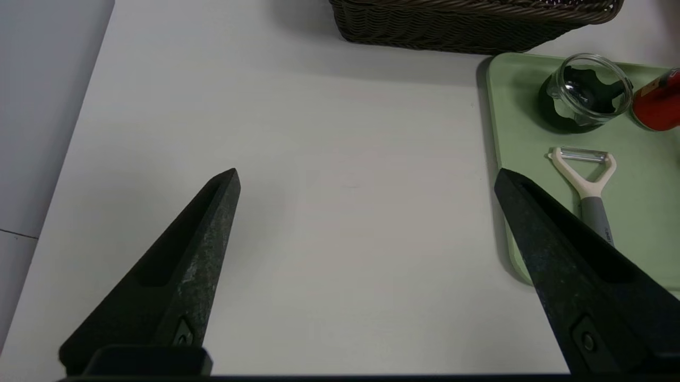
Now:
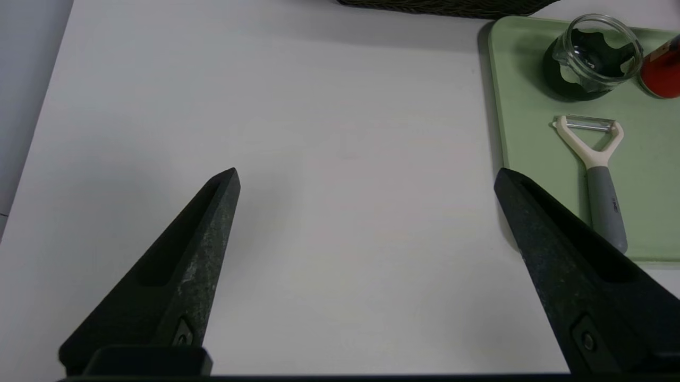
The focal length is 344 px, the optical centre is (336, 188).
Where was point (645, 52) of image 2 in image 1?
[635, 88]
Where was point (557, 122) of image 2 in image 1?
[552, 153]
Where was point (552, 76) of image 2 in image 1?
[547, 110]
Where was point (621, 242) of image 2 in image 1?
hidden
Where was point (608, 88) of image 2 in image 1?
[599, 123]
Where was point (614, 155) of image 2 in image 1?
[607, 186]
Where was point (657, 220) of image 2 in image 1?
[650, 250]
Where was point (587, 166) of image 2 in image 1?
[581, 196]
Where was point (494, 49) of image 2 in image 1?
[492, 83]
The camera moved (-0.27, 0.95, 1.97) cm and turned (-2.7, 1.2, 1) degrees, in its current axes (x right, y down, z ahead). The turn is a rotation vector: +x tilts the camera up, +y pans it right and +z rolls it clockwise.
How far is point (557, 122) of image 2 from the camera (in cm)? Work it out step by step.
Same point in image 1: (552, 153)
Lens distortion: small
With the camera's turn undone = (552, 153) rotated by (2.7, -1.2, -1) degrees = (543, 133)
Parallax in x = 543 − 557 = -14 px
Pixels from centre = 543 − 336 = 207 px
Depth = (focal length × move right − pixels from centre × move ahead) ÷ parallax = (344 × (-0.27) − 207 × 1.97) ÷ (-14) = (-92.88 − 407.79) ÷ (-14) = -500.67 ÷ (-14) = 35.8 cm
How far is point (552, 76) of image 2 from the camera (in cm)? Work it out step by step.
Same point in image 1: (547, 110)
Lens distortion: small
With the camera's turn undone = (547, 110) rotated by (2.7, -1.2, -1) degrees = (538, 90)
Parallax in x = 538 − 552 = -14 px
Pixels from centre = 538 − 336 = 202 px
Depth = (focal length × move right − pixels from centre × move ahead) ÷ parallax = (344 × (-0.27) − 202 × 1.97) ÷ (-14) = (-92.88 − 397.94) ÷ (-14) = -490.82 ÷ (-14) = 35.1 cm
